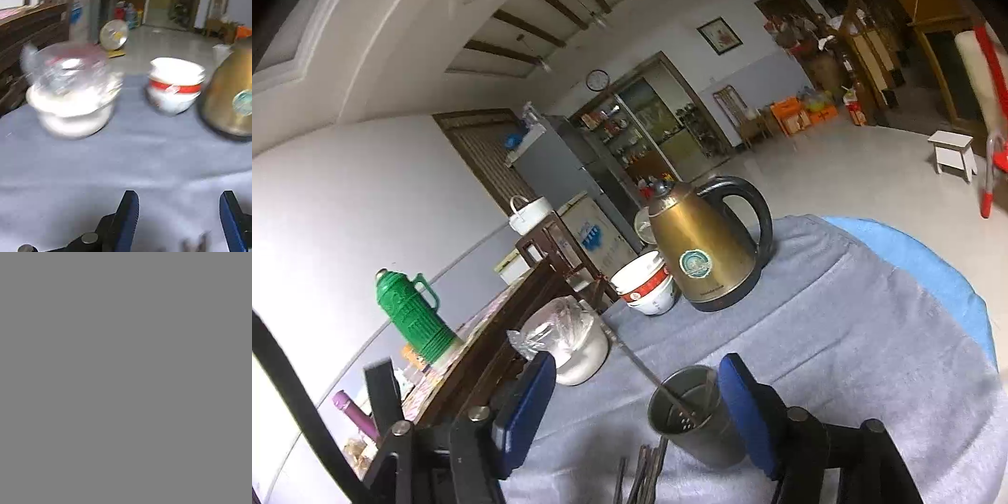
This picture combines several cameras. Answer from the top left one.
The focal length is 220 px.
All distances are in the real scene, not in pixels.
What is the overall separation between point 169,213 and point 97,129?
21.6cm

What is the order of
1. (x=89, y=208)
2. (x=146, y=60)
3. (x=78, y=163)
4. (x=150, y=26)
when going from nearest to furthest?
(x=89, y=208)
(x=78, y=163)
(x=146, y=60)
(x=150, y=26)

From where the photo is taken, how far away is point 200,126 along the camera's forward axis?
484 millimetres

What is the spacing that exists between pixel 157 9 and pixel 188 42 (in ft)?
4.850

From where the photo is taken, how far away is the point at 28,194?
0.321m

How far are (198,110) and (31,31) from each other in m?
0.527

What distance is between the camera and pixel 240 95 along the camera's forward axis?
1.267 feet

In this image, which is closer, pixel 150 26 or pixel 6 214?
pixel 6 214

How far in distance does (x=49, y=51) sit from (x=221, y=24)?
4381 mm

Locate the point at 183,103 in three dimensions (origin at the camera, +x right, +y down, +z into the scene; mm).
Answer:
(125, -51, 469)

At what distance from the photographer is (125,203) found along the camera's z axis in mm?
105

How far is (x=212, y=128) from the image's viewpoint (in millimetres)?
455

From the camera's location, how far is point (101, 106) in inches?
15.08

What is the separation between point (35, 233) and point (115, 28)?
2.387 m

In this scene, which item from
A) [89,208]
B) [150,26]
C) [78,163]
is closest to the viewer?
[89,208]

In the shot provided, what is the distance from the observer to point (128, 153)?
40.8 cm

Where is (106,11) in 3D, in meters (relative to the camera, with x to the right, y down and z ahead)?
(-0.351, -1.627, 2.871)

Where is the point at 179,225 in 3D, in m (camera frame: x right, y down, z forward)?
(0.073, 0.144, 0.287)

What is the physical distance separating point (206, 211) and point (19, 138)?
1.252 ft

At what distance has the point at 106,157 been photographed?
15.63 inches

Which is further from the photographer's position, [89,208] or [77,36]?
[77,36]

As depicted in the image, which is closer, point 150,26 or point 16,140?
point 16,140

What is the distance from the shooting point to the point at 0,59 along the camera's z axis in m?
0.457
